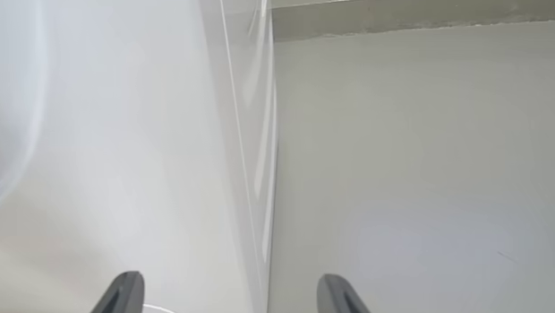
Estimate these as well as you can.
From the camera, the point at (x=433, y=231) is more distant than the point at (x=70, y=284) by 8.3 in.
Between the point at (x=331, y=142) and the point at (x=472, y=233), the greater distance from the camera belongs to the point at (x=331, y=142).
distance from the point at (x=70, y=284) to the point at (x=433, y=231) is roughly 16.3 in
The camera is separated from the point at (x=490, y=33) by 35.3 in.
